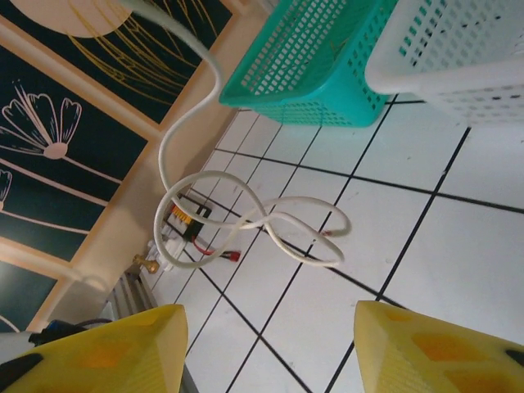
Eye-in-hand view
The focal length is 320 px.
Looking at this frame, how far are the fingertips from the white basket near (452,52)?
approx. 29.1 centimetres
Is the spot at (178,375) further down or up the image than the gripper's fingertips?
down
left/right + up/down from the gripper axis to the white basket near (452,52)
right: 16.0 centimetres, then up: 6.3 centimetres
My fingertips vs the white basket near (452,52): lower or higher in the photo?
lower
